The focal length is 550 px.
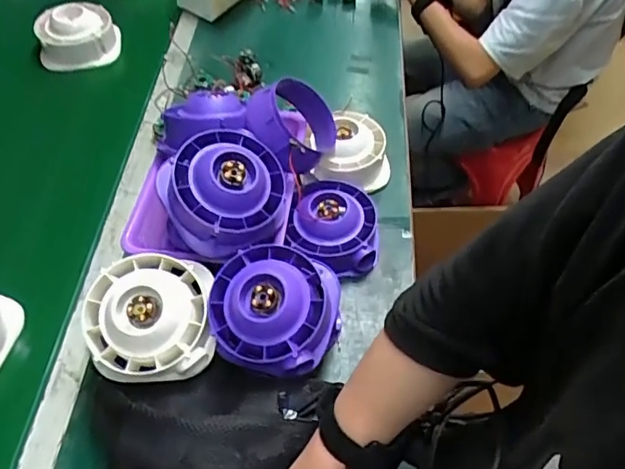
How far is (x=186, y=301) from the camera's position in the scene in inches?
23.51

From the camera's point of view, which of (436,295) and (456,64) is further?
(456,64)

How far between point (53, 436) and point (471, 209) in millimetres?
1017

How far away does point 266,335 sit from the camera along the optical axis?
572 millimetres

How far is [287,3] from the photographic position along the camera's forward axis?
1151 mm

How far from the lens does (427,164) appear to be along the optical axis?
129.3 cm

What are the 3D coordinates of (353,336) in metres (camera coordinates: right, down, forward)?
(0.051, 0.126, 0.677)

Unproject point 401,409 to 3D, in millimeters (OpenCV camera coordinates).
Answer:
(69, 137, 426)

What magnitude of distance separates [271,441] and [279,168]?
306 mm

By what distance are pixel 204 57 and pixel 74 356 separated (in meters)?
0.54

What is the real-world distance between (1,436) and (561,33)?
1.08 meters

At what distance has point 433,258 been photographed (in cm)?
142.0

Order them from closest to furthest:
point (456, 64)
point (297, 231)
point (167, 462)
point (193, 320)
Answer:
1. point (167, 462)
2. point (193, 320)
3. point (297, 231)
4. point (456, 64)

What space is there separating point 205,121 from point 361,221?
23.5cm

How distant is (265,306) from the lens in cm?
57.2

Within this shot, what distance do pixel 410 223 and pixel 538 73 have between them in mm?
523

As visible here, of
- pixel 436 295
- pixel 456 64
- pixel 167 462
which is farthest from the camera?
pixel 456 64

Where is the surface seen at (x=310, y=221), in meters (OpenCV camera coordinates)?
(-0.003, -0.017, 0.696)

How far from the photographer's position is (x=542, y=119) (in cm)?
117.2

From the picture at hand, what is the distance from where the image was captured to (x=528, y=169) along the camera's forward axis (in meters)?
1.33

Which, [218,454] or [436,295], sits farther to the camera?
[218,454]

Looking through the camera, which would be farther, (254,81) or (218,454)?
(254,81)

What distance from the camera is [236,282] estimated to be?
1.927 ft
